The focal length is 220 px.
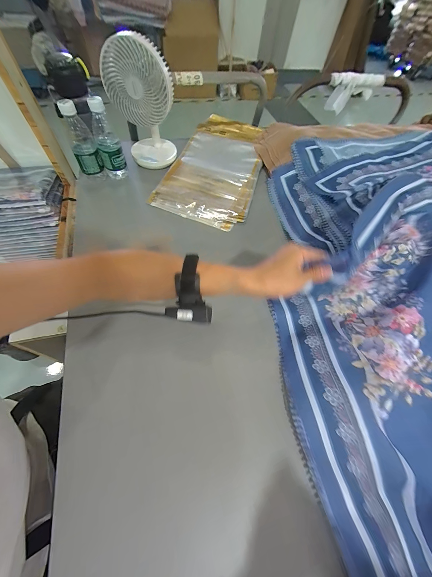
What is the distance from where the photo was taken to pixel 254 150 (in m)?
0.685

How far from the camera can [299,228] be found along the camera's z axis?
0.554 meters

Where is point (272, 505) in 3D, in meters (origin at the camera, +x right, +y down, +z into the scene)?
(0.082, 0.316, 0.314)

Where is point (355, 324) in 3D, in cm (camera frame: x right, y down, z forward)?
(25.3, 6.6, 39.2)

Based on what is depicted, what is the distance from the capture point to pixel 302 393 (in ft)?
1.150

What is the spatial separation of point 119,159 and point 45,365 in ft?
3.341

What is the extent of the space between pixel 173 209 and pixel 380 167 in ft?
1.874

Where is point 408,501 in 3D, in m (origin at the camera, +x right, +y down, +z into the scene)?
(0.266, 0.293, 0.298)

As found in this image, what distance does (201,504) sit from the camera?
32.8 cm

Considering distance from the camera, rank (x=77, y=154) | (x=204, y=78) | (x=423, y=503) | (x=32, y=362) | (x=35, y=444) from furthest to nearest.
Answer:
(x=32, y=362), (x=204, y=78), (x=77, y=154), (x=35, y=444), (x=423, y=503)

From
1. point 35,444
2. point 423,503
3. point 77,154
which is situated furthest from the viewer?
point 77,154

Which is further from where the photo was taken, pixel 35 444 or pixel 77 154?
pixel 77 154

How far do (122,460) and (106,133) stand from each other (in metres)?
0.726

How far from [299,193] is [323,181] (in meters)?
0.066

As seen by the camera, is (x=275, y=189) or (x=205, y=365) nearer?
(x=205, y=365)

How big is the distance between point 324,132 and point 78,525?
1047 mm

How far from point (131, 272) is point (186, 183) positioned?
0.409 meters

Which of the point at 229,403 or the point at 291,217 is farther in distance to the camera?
the point at 291,217

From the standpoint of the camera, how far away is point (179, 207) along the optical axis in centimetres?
57.0

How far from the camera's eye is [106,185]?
2.041ft

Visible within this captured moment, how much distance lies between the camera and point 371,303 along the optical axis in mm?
407

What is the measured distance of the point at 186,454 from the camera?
0.369m

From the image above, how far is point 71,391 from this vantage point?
0.361 meters
